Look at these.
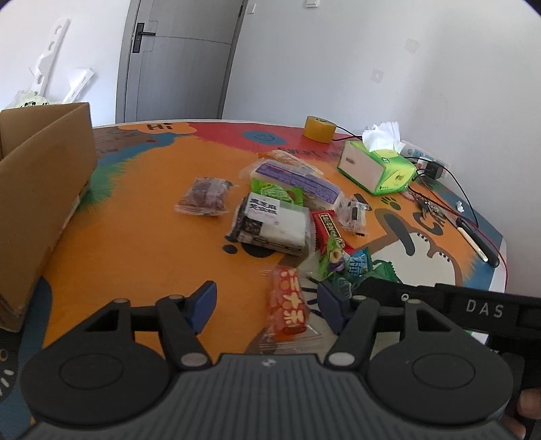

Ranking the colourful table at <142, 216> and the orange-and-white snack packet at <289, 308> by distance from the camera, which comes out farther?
the colourful table
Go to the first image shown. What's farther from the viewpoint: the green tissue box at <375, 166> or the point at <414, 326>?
the green tissue box at <375, 166>
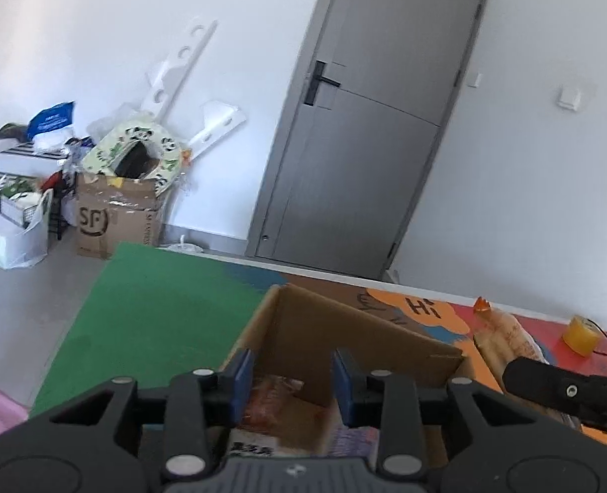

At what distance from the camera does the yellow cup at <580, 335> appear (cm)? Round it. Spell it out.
fifty-five centimetres
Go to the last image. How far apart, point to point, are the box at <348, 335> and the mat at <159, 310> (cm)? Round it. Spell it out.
nineteen centimetres
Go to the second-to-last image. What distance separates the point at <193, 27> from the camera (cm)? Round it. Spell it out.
one hundred thirty-four centimetres
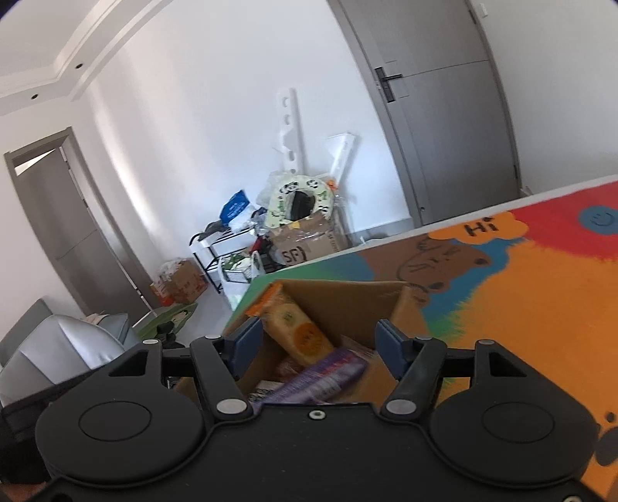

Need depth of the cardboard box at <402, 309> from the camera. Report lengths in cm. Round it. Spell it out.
twenty centimetres
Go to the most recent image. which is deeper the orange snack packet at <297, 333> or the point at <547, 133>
the point at <547, 133>
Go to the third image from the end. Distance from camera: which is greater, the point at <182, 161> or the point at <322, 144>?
the point at <322, 144>
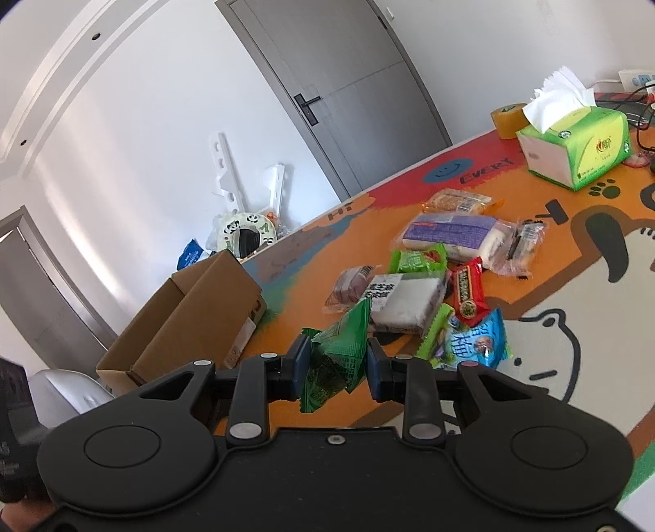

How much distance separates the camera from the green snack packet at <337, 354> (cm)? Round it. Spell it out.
thirteen centimetres
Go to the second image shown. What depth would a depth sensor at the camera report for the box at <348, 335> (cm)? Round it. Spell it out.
twenty-five centimetres
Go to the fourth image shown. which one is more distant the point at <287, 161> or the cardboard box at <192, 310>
the point at <287, 161>
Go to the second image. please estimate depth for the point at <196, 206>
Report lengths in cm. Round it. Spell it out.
one hundred eighty-six centimetres
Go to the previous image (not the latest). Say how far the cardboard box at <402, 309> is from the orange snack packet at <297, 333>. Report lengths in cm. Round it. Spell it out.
twelve centimetres
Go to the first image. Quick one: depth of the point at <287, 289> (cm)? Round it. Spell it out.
seventeen centimetres
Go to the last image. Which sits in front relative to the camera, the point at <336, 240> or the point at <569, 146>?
the point at <569, 146>
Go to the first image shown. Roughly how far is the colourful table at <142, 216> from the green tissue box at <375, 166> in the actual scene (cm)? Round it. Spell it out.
thirty-four centimetres
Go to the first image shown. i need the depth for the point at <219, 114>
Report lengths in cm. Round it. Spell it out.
one hundred ninety-two centimetres
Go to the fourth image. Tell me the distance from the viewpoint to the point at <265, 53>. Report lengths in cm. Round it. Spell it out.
one hundred fifty-four centimetres
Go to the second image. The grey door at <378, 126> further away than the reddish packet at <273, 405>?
yes
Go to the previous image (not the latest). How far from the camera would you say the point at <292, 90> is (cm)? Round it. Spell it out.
one hundred fifty-eight centimetres
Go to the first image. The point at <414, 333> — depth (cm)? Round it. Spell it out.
seven centimetres
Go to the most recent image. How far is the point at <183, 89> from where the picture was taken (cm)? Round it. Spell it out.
one hundred fifty-nine centimetres
